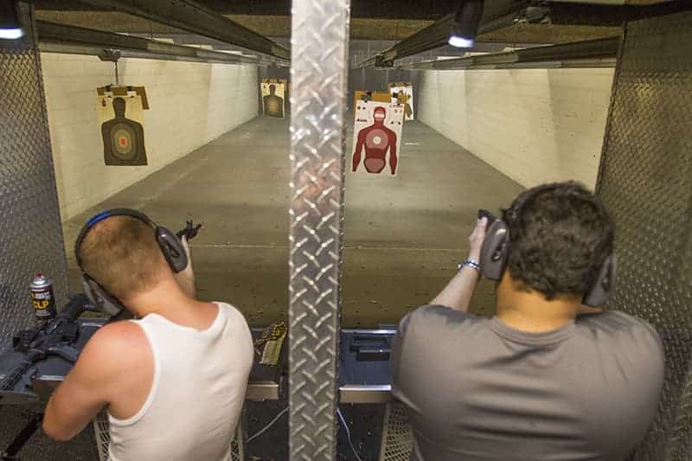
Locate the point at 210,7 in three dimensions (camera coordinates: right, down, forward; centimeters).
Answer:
(-67, -111, 247)

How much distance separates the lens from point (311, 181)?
0.98 meters

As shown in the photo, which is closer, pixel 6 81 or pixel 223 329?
pixel 223 329

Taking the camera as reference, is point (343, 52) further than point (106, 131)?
No

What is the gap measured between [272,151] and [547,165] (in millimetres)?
5244

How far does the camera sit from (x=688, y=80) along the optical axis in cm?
164

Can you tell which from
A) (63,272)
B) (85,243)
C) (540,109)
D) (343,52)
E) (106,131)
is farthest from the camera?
(540,109)

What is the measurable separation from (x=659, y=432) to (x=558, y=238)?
1.18m

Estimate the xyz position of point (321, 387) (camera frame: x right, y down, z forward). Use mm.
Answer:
(-55, 352, 1111)

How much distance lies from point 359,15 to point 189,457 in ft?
6.57

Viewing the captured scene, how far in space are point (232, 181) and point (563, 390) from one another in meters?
6.88

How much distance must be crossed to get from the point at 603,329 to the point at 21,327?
2.03 m

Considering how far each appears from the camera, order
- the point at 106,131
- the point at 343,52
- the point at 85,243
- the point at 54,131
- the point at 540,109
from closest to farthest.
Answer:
the point at 343,52, the point at 85,243, the point at 106,131, the point at 54,131, the point at 540,109

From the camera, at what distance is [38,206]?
79.9 inches

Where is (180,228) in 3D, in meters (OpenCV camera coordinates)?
(-1.73, -0.02, 5.20)

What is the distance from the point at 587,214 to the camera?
1.00m

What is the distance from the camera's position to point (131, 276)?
3.81 ft

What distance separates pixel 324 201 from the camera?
989 millimetres

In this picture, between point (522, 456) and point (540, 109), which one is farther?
point (540, 109)

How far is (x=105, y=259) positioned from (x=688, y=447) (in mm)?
1888

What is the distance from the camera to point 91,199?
5871mm

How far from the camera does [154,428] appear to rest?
3.66 ft

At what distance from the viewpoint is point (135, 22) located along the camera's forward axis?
4.56 meters
